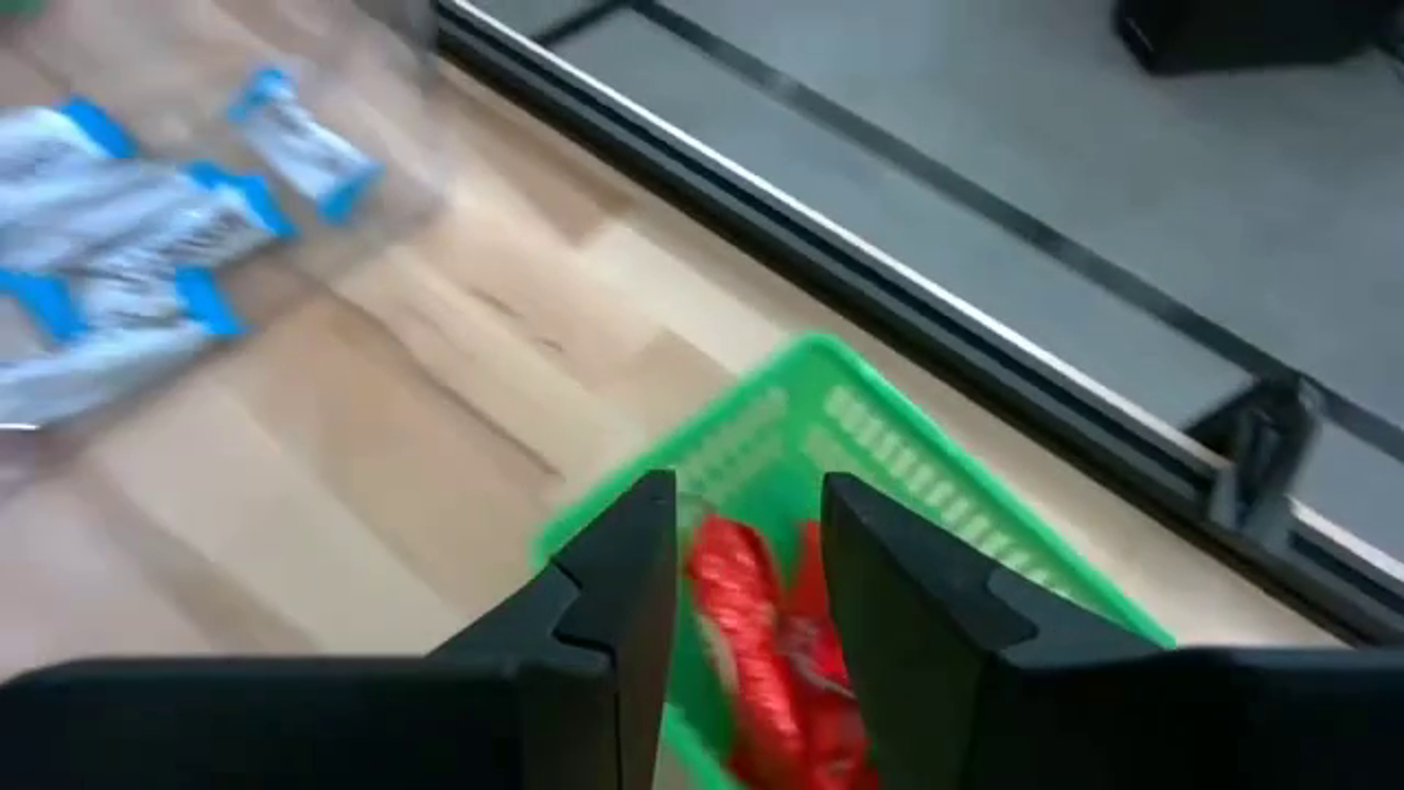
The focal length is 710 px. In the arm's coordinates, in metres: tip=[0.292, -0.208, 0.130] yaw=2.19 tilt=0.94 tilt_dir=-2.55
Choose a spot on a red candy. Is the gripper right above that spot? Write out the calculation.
Red candy: pixel (755, 637)
Going straight down, the gripper lands at: (730, 655)
Offset right in the image ≈ 0.007 m
Offset up in the image ≈ 0.004 m
Image right, in the arm's axes = (cos(yaw), sin(yaw)) = (cos(2.19), sin(2.19)) = (-0.580, 0.814)
Image up, in the arm's axes = (-sin(yaw), cos(yaw)) = (-0.814, -0.580)
Move = offset right × image right + offset up × image up = 0.007 × (-0.580, 0.814) + 0.004 × (-0.814, -0.580) = (-0.007, 0.003) m
New position = tip + move = (0.292, -0.208) + (-0.007, 0.003) = (0.285, -0.205) m
Length of the move = √((-0.007)² + 0.003²) = 0.008 m
Lined up (within 0.02 m)? 0.008 < 0.02, so yes
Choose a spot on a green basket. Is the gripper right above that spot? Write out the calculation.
Green basket: pixel (922, 475)
Going straight down, the gripper lands at: (730, 655)
Offset right in the image ≈ 0.059 m
Offset up in the image ≈ 0.051 m
Image right, in the arm's axes = (cos(yaw), sin(yaw)) = (cos(2.19), sin(2.19)) = (-0.580, 0.814)
Image up, in the arm's axes = (-sin(yaw), cos(yaw)) = (-0.814, -0.580)
Move = offset right × image right + offset up × image up = 0.059 × (-0.580, 0.814) + 0.051 × (-0.814, -0.580) = (-0.076, 0.018) m
New position = tip + move = (0.292, -0.208) + (-0.076, 0.018) = (0.216, -0.190) m
Length of the move = √((-0.076)² + 0.018²) = 0.078 m
Lined up (within 0.02 m)? 0.078 ≥ 0.02, so no
